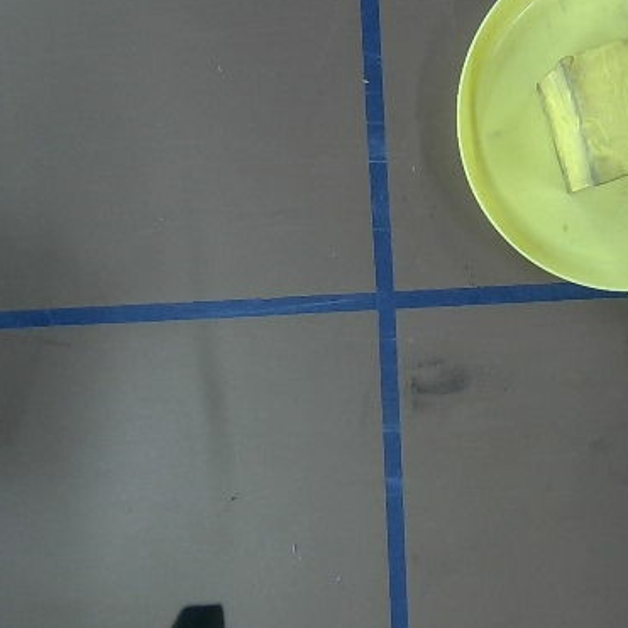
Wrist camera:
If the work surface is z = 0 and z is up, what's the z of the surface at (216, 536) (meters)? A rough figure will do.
Its height is 0.00 m.

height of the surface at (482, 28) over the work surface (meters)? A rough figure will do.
It's 0.02 m up.

